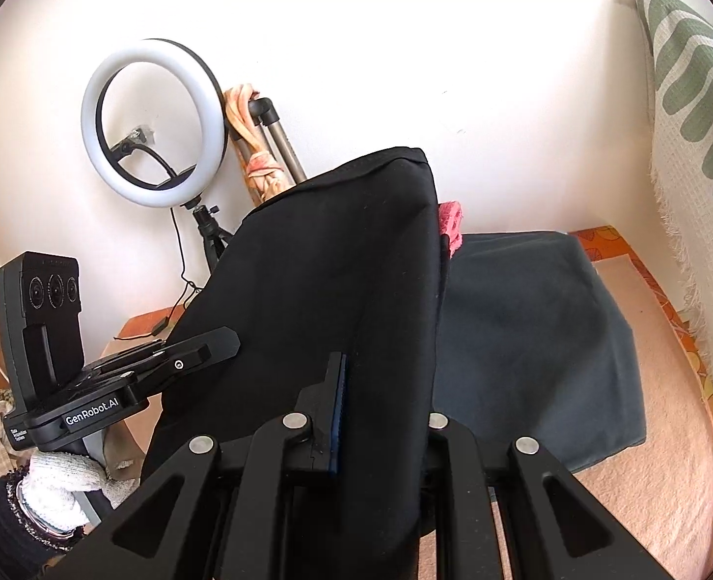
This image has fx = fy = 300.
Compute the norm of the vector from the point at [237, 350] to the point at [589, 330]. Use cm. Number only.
23.5
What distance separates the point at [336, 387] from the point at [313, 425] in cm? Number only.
1.7
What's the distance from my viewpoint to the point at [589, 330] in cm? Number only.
17.2
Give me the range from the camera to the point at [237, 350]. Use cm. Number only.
16.0
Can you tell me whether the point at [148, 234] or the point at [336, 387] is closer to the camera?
point at [336, 387]
